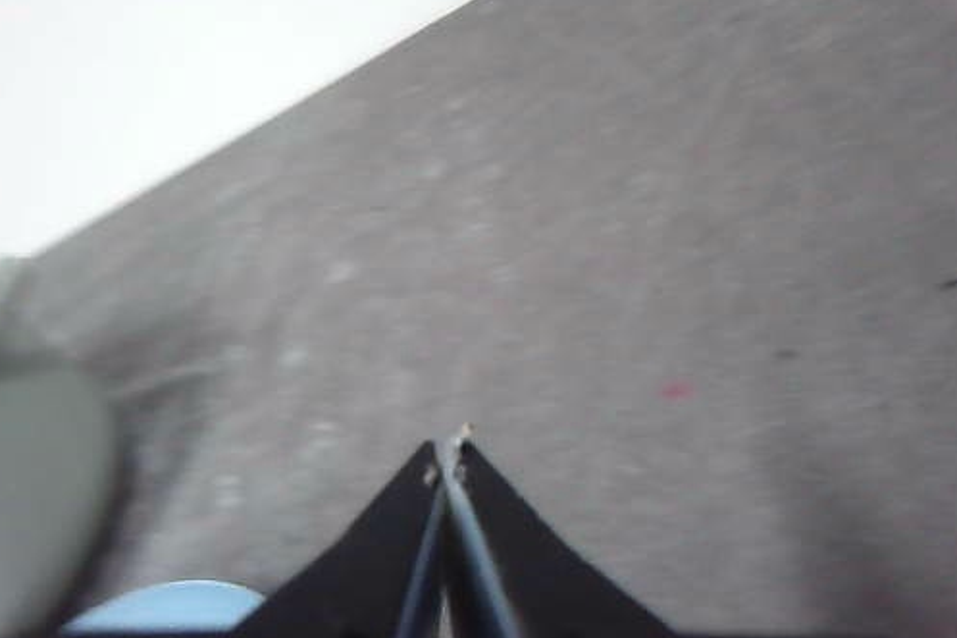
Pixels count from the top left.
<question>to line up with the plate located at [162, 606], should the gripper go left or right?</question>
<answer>left</answer>
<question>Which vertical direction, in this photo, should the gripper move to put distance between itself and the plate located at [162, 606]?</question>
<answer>up</answer>
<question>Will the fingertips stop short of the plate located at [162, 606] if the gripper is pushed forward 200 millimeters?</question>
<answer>no</answer>
